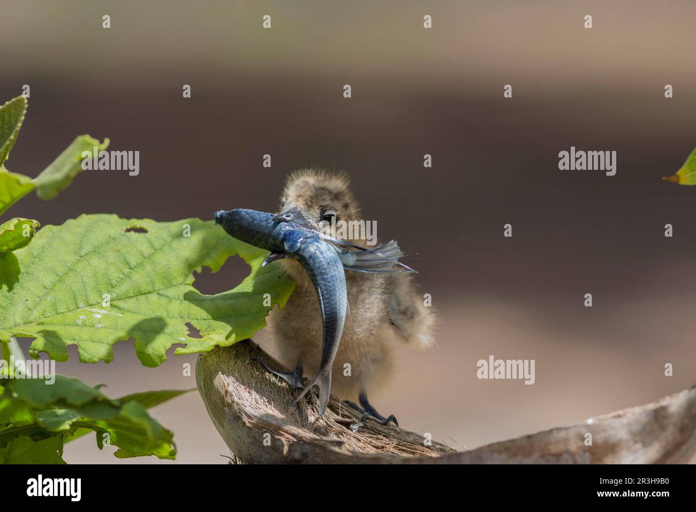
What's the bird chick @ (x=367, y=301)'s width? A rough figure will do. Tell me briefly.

Roughly 7 centimetres.

